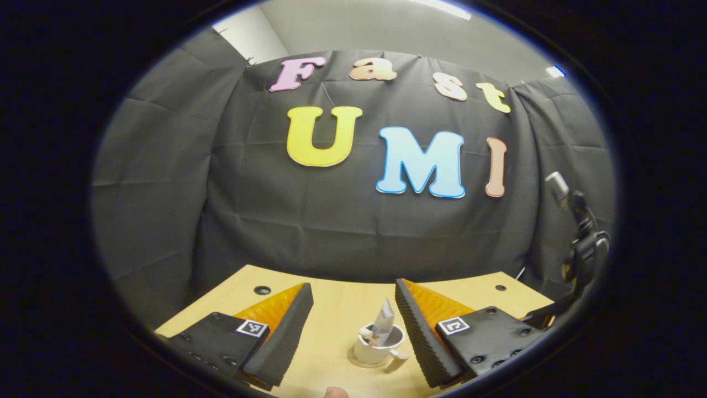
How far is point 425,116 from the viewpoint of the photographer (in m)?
0.724

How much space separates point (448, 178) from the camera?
2.390 feet

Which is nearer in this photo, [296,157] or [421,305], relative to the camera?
[421,305]

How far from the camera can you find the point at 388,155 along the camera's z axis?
733 mm

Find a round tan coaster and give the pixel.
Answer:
(358, 362)

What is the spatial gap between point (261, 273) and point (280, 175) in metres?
0.498

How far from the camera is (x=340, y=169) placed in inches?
29.29

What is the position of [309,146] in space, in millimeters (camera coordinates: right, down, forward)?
(-202, -297, 744)

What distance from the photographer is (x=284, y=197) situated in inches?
29.68

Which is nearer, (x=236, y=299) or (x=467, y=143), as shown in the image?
(x=236, y=299)

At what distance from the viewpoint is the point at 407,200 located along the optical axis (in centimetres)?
74.4

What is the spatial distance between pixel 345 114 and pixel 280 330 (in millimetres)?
864

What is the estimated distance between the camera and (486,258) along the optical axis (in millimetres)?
753

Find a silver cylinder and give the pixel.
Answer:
[558,185]

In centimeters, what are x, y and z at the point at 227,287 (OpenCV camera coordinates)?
(-43.3, 32.4, 42.2)

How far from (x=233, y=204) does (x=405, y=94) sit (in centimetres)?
108.6

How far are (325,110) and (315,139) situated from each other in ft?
0.585

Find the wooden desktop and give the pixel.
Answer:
(331, 309)

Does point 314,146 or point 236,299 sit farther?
point 314,146

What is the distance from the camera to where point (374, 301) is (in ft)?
1.716

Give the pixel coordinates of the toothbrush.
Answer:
(365,333)

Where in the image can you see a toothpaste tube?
(384, 319)
